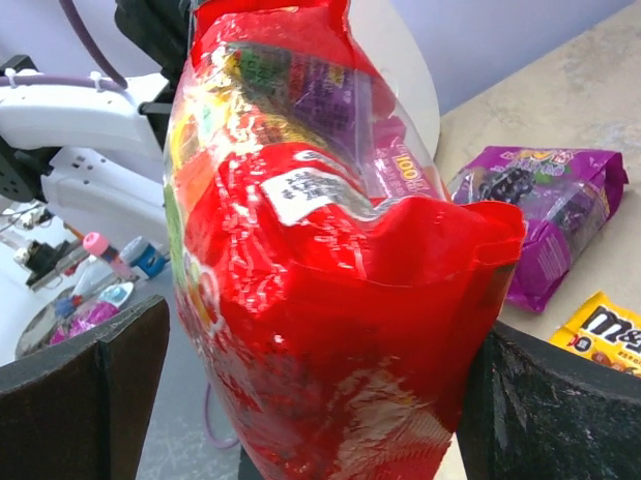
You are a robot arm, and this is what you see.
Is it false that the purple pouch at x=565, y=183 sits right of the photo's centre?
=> no
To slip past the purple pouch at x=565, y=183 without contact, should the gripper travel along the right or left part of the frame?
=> left
